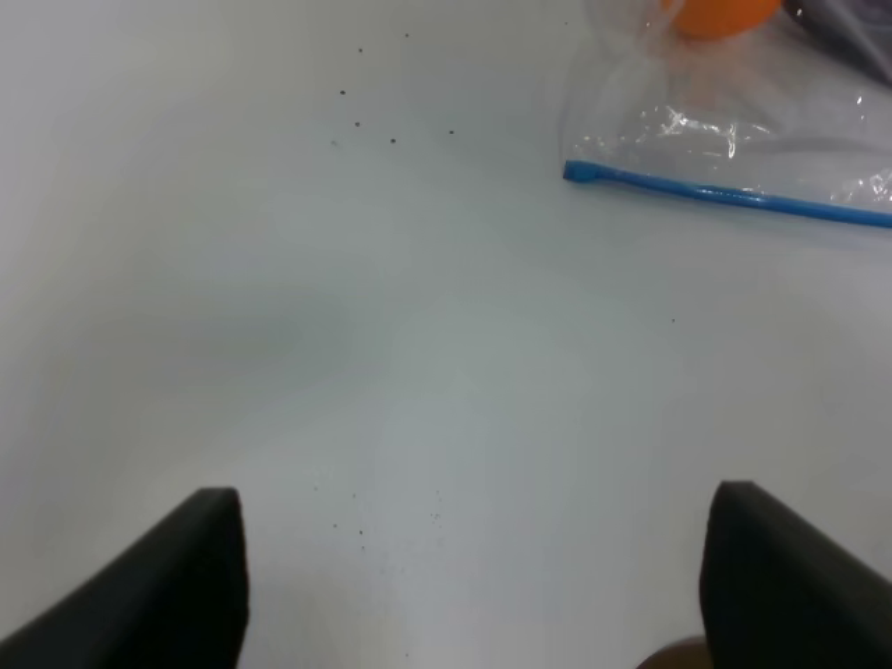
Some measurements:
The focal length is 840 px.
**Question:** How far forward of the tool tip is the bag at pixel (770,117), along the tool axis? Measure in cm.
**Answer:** 39.7 centimetres or so.

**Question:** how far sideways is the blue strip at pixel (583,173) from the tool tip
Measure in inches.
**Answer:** Around 2.7 inches to the right.

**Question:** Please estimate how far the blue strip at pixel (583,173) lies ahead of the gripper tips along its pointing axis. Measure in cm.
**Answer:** Around 35.7 centimetres to go.

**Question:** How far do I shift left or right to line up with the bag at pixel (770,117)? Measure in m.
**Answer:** I'd say 0.180 metres to the right.

